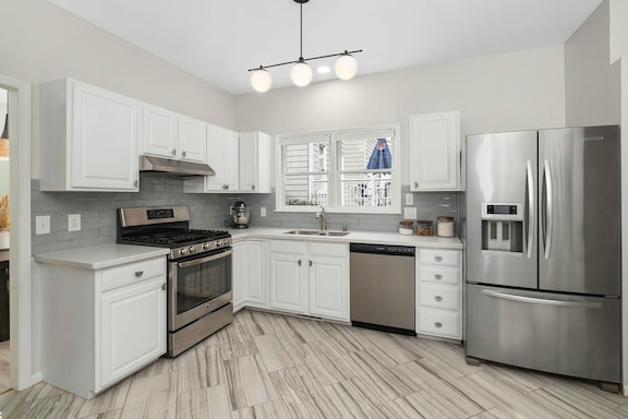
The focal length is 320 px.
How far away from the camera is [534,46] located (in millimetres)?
3031

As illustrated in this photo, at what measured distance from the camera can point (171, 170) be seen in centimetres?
278

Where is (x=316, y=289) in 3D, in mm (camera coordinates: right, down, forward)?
(28, 826, 3297)

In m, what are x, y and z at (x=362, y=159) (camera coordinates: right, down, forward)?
(0.59, -0.61, 3.84)

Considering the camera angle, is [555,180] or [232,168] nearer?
[555,180]

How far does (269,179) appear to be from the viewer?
13.8 feet

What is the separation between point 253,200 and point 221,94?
1.47 m

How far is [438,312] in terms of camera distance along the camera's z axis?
2.86 m

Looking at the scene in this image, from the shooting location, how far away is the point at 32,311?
2219 millimetres

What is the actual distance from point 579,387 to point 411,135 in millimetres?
2349

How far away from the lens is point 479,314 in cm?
249

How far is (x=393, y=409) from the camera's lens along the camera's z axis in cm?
198

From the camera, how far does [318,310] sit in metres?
3.30

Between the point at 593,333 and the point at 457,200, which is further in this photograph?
the point at 457,200

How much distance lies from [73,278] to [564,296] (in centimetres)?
335

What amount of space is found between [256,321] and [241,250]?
0.77m

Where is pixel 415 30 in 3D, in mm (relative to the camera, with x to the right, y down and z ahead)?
(887, -1563, 2736)

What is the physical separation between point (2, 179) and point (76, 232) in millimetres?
3180

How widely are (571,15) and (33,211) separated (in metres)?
4.35

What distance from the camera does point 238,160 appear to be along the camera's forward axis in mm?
3961
